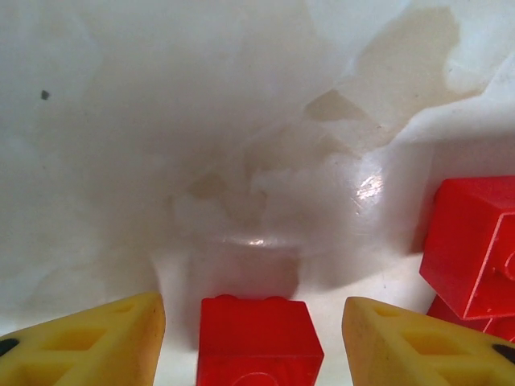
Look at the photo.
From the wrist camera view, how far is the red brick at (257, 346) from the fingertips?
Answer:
Close to 0.013 m.
